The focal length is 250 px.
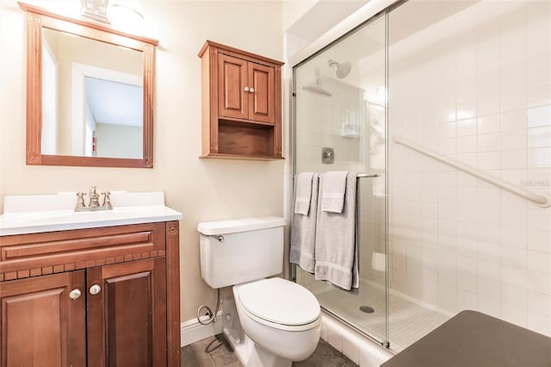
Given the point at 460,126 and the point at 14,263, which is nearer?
the point at 14,263

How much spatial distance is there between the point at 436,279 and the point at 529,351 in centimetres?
169

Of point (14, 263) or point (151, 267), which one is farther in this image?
point (151, 267)

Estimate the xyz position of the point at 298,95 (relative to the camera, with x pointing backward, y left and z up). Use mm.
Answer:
(-1917, -172, 666)

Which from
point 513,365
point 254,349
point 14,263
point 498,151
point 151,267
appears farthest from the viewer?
point 498,151

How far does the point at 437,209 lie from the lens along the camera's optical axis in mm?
1904

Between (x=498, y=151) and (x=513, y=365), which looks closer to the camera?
(x=513, y=365)

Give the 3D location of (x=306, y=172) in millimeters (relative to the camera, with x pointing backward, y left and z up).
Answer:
(-1751, -211, 74)

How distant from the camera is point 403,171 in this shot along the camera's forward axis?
209 cm

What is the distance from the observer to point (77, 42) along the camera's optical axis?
128 cm

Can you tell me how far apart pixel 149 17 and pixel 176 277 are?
1.43 meters

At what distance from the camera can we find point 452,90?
185 cm

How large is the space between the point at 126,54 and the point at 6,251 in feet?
3.59

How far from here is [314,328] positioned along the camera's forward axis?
1.08 metres

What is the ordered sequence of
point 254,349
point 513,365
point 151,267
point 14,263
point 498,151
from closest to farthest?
point 513,365, point 14,263, point 151,267, point 254,349, point 498,151

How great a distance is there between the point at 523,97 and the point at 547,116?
17cm

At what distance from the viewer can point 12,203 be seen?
113 centimetres

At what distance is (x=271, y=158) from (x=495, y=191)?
147 centimetres

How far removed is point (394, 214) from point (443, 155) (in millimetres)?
583

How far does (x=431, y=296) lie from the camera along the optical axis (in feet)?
6.25

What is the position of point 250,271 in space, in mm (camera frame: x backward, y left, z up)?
(-1510, 146, -525)

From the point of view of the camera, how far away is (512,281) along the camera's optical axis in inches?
61.7

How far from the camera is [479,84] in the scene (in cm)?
171
